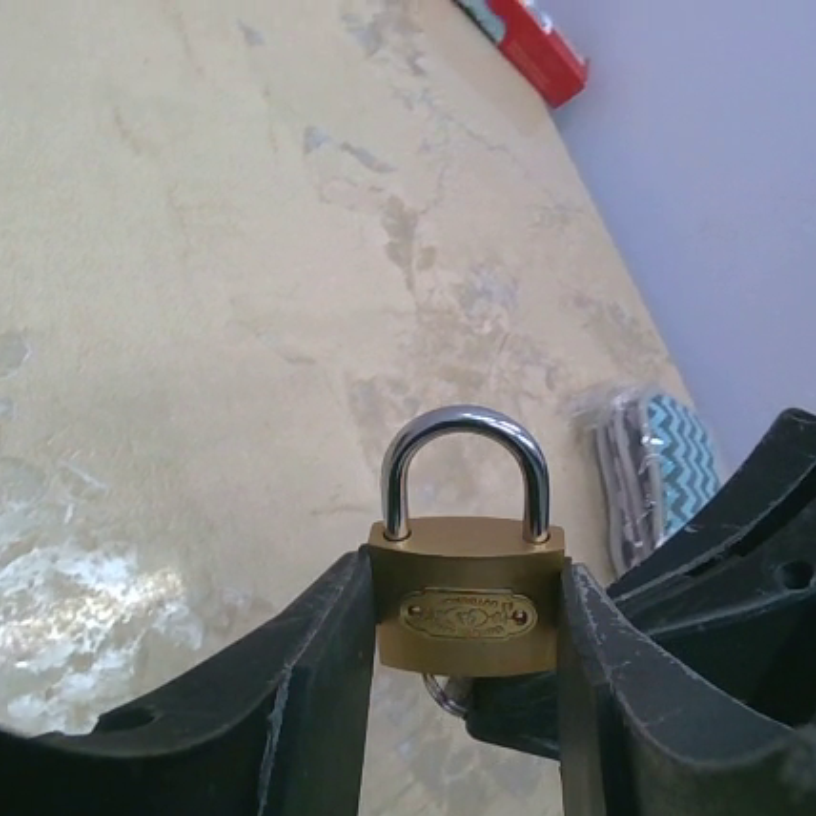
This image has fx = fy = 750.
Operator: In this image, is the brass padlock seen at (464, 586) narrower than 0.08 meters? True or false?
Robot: true
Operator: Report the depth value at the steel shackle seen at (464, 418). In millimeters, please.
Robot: approx. 134 millimeters
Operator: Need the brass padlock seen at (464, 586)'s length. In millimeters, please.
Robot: approx. 53 millimeters
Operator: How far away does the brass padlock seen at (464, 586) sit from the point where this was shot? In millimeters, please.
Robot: approx. 139 millimeters
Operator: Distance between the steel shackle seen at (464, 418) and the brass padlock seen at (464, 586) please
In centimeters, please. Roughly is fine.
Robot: approx. 3 centimeters
